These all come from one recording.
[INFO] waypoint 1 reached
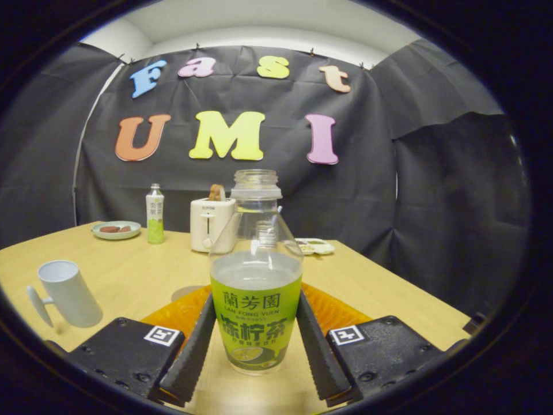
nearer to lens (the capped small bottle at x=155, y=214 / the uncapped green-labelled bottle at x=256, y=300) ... uncapped green-labelled bottle
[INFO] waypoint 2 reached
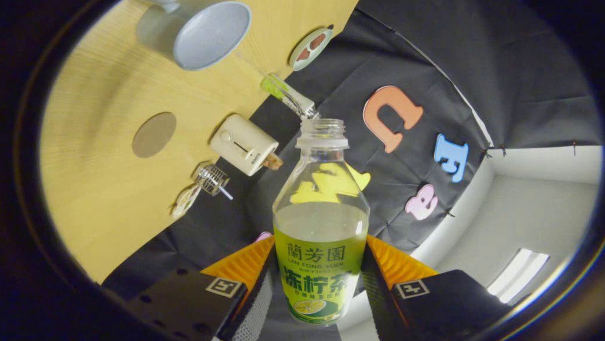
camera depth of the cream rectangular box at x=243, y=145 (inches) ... 19.9
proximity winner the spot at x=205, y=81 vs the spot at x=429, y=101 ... spot at x=205, y=81
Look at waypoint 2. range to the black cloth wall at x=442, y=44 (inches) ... 19.5
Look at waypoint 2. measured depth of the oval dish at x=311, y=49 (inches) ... 22.4
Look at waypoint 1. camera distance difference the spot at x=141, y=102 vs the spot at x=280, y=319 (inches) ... 22.0
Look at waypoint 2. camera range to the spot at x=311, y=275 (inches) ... 3.9
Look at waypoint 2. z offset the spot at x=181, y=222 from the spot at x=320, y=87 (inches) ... 4.9
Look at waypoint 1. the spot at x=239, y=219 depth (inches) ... 4.3
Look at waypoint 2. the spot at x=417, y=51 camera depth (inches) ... 25.6
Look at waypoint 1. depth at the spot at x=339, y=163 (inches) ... 33.3
